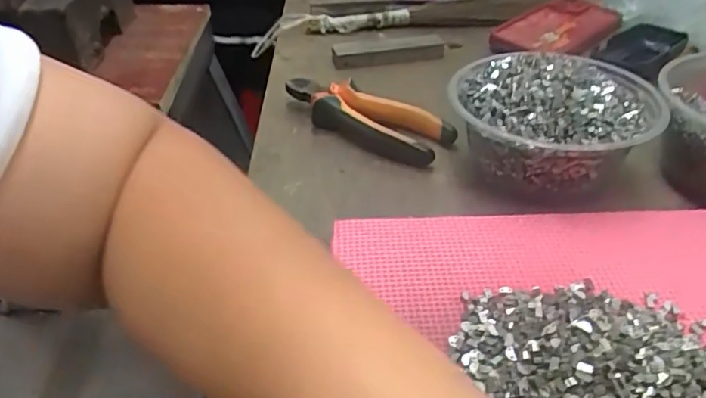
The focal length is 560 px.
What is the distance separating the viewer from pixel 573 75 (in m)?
0.368

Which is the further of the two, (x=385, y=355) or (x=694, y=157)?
(x=694, y=157)

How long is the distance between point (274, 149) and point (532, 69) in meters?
0.192

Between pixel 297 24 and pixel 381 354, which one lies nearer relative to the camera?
pixel 381 354

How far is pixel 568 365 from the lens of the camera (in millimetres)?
234

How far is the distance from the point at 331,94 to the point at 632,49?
31.4cm

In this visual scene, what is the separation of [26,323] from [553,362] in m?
1.254

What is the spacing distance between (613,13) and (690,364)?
497 mm

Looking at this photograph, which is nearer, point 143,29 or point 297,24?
point 297,24

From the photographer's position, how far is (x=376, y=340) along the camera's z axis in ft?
0.530

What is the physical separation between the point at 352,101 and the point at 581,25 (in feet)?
1.003

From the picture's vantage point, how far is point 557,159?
1.102ft

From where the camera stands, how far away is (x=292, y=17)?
64.0cm

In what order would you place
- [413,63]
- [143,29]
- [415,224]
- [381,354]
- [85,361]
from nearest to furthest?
[381,354], [415,224], [413,63], [143,29], [85,361]

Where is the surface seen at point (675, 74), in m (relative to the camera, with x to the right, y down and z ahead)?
(0.226, -0.087, 0.395)

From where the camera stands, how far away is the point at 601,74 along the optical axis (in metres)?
0.377

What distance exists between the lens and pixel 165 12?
31.07 inches

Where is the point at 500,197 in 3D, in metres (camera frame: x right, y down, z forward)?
(0.099, -0.001, 0.378)

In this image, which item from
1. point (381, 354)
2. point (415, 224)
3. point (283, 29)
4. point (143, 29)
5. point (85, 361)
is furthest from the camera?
point (85, 361)

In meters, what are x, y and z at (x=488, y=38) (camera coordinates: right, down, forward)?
(0.143, -0.169, 0.591)

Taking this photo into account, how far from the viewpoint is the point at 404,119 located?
44.5cm

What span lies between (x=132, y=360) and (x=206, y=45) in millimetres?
656

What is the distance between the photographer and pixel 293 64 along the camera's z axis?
0.569 meters
